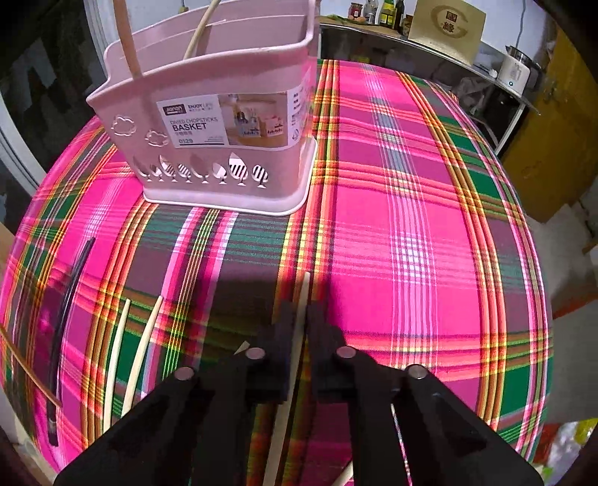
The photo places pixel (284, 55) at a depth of 65 mm.
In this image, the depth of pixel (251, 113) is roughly 92 mm.
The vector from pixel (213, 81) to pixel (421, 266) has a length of 158 mm.
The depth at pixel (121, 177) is 185 mm.
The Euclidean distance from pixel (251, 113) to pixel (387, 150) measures 148 mm.
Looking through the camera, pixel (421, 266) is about 137 mm away.
